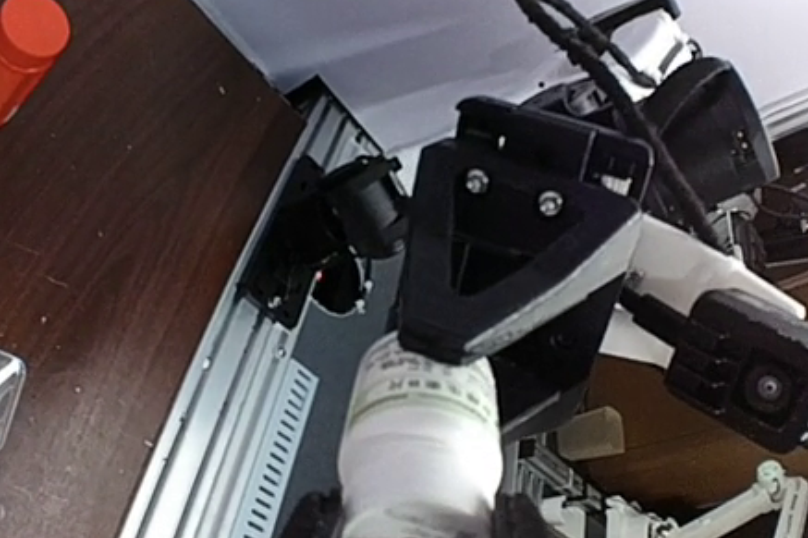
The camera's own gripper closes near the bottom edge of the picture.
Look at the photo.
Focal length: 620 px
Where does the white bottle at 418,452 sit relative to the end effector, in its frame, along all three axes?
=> Right: 0 cm, up: 1 cm, forward: 1 cm.
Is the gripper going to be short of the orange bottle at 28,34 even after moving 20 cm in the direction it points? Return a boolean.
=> True
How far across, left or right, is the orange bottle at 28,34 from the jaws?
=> Left: 24 cm.
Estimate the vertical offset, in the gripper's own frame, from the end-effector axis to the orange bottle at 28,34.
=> Up: 5 cm.
